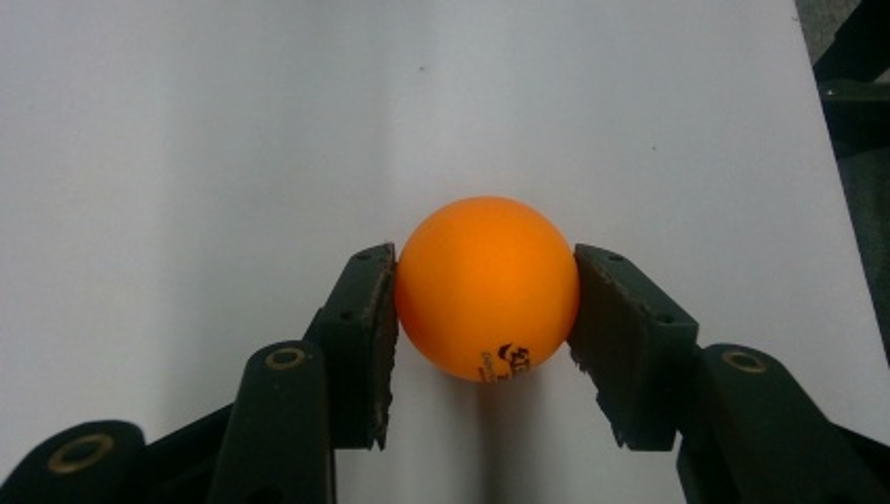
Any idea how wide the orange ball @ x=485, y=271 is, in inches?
Maybe 1.4 inches.

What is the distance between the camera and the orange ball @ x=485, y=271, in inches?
3.1 inches from the camera.

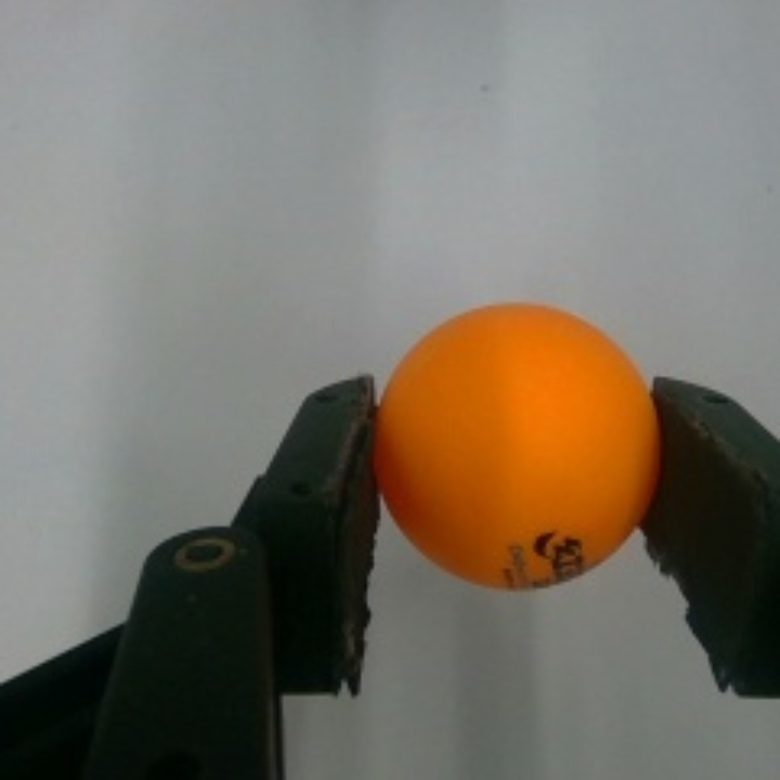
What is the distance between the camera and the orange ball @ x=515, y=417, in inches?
3.0 inches from the camera.

